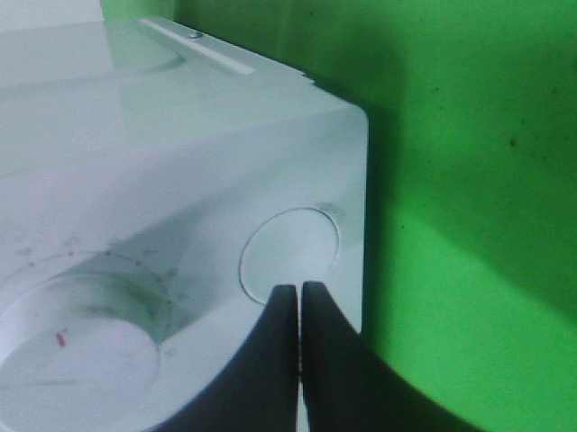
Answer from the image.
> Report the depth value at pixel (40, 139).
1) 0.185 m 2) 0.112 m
2) 0.112 m
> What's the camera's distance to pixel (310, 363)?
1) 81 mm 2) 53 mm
1) 81 mm
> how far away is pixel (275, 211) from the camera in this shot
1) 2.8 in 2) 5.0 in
2) 5.0 in
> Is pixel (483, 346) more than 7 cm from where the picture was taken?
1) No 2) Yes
2) Yes
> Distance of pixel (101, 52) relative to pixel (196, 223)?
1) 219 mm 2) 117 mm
2) 117 mm
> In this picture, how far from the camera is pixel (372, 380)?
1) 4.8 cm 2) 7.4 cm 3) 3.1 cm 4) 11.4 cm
2) 7.4 cm
